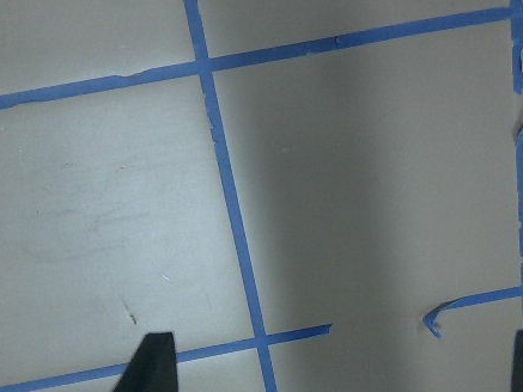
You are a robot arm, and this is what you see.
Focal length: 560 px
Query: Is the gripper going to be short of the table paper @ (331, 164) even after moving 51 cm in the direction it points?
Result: no
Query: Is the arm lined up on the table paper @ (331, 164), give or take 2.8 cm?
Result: yes
